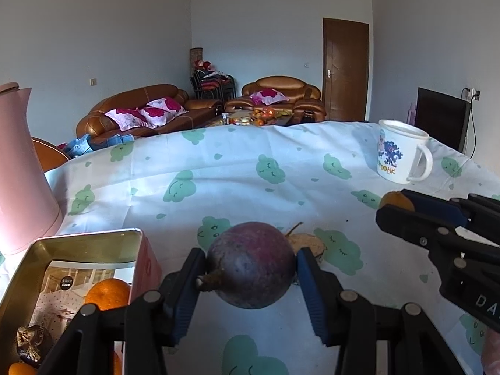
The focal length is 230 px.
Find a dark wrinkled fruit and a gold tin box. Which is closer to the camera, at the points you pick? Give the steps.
Dark wrinkled fruit: at (252, 260), depth ≈ 10.4 cm
Gold tin box: at (119, 245), depth ≈ 18.3 cm
Depths: 10.4 < 18.3
Closer: dark wrinkled fruit
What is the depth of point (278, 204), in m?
0.286
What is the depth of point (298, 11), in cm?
304.4
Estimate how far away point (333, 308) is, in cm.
7.1
